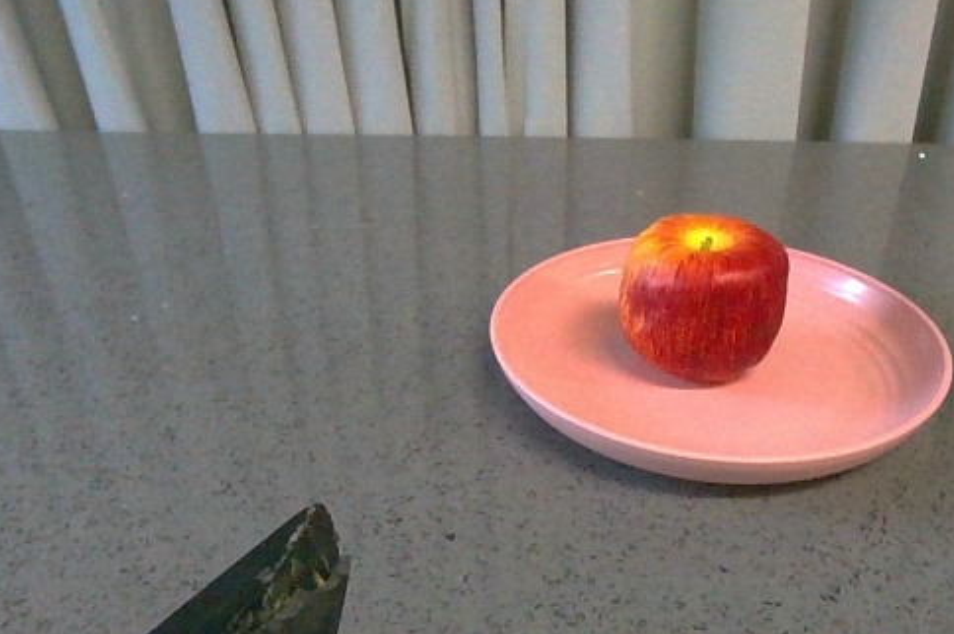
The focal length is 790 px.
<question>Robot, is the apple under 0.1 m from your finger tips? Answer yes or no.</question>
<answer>no</answer>
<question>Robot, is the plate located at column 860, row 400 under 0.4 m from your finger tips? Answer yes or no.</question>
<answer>yes</answer>
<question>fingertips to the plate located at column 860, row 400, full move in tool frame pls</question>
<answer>right: 0.109 m / down: 0.116 m / forward: 0.200 m</answer>
